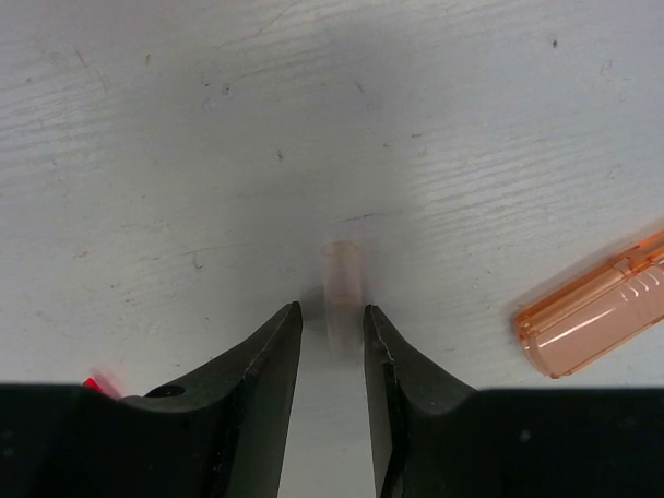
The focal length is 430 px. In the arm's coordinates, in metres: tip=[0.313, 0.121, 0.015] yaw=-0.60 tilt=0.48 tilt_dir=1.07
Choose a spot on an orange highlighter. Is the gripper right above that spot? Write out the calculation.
Orange highlighter: at (566, 330)
Where the gripper would land: (332, 312)
Gap right in the picture ≈ 0.077 m
Gap up in the picture ≈ 0.002 m
Picture right, in the arm's axes = (cos(yaw), sin(yaw)) = (cos(-0.60), sin(-0.60)) = (0.825, -0.565)
Picture up, in the arm's axes = (-sin(yaw), cos(yaw)) = (0.565, 0.825)
Move = gap right × picture right + gap up × picture up = 0.077 × (0.825, -0.565) + 0.002 × (0.565, 0.825) = (0.065, -0.042) m
New position = tip + move = (0.313, 0.121) + (0.065, -0.042) = (0.378, 0.079) m
Distance to move = √(0.065² + (-0.042)²) = 0.077 m
Lined up (within 0.02 m)? 0.077 ≥ 0.02, so no
